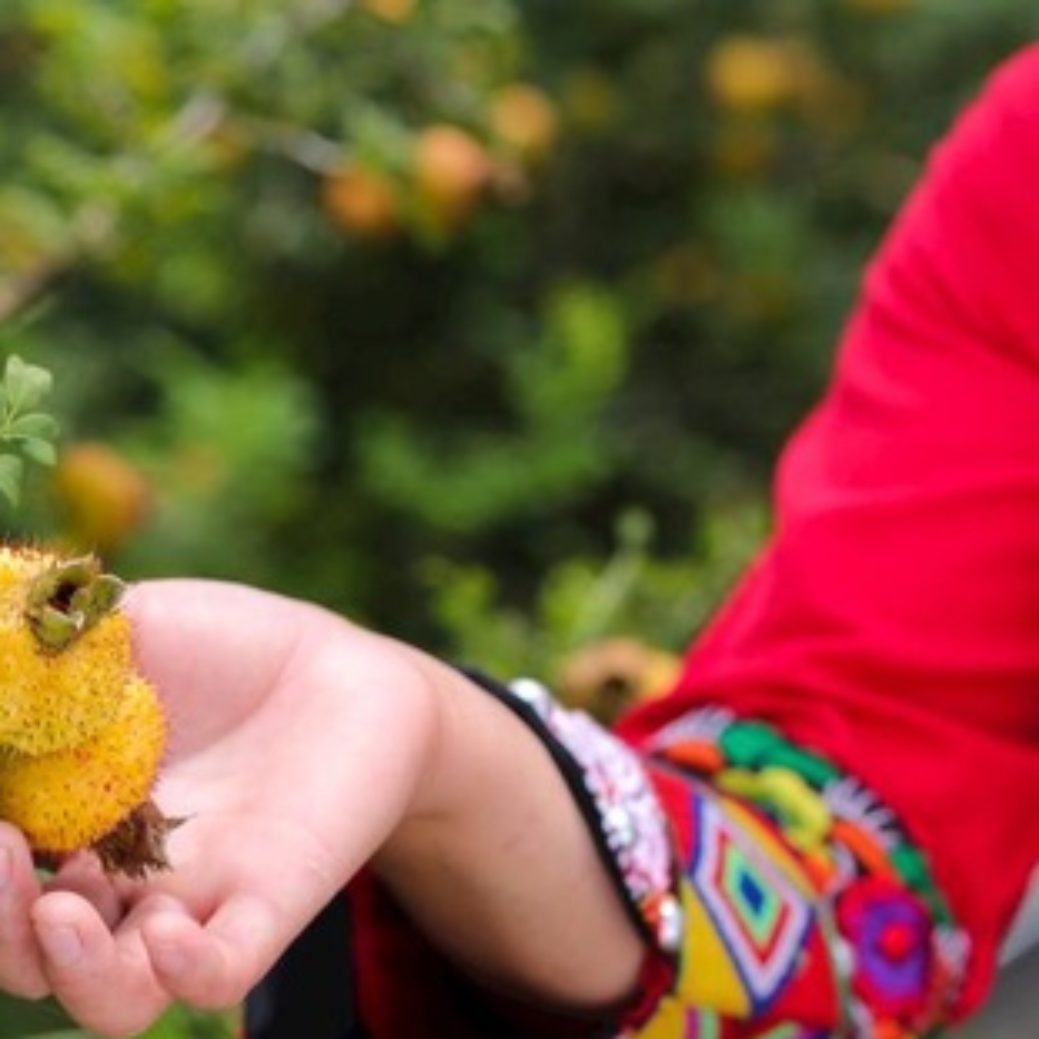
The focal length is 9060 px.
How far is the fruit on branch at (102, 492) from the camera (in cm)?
267.8
